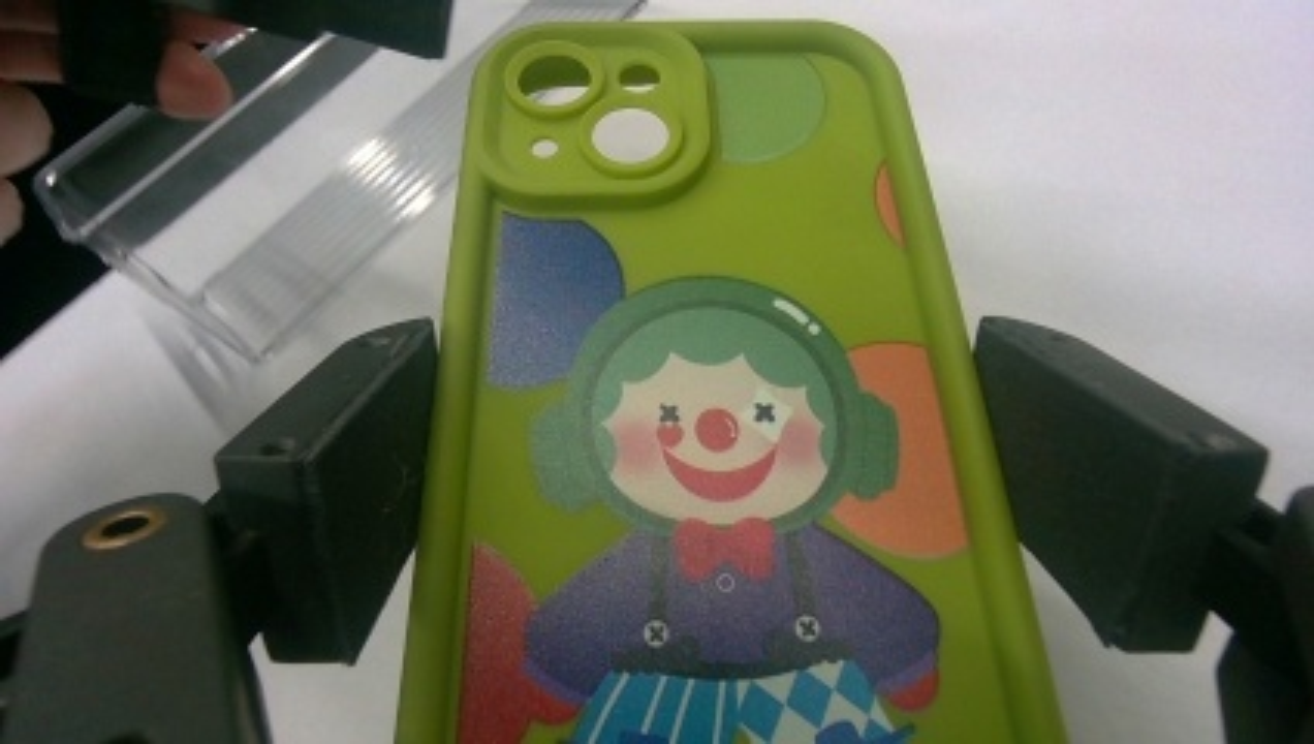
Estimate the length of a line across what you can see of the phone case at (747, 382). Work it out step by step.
Actual span ≈ 6.7 cm
Endpoints: (441, 382), (974, 382)
Span in the image = 974 − 441 = 533 px
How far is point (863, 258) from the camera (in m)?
0.093
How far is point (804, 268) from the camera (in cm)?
9.3
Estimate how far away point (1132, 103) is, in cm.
17.8
